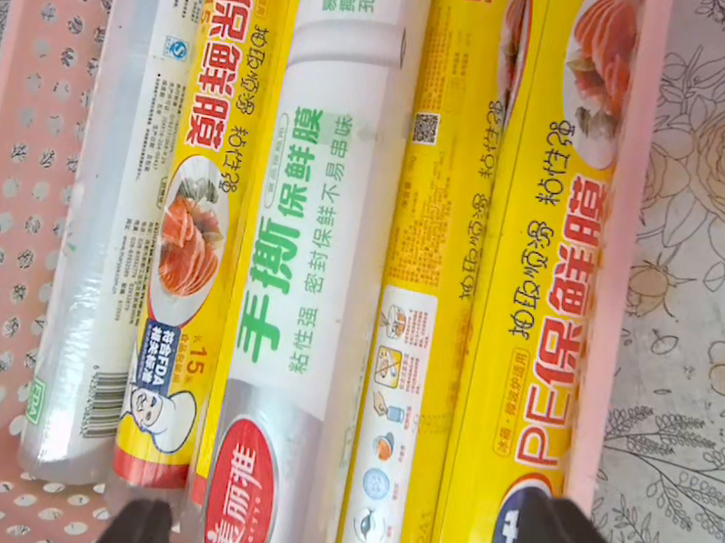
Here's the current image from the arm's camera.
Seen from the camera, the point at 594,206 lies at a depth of 0.224 metres.
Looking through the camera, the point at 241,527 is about 0.230 metres away.
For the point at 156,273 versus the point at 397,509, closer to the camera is the point at 397,509.
